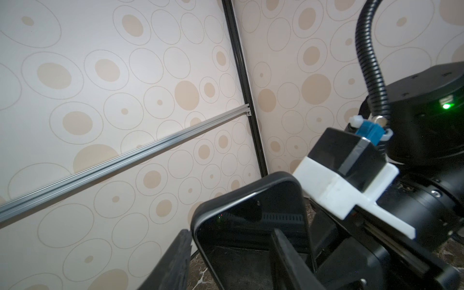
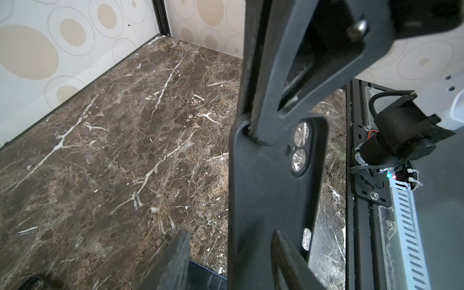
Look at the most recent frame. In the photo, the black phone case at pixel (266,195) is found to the right of the gripper.
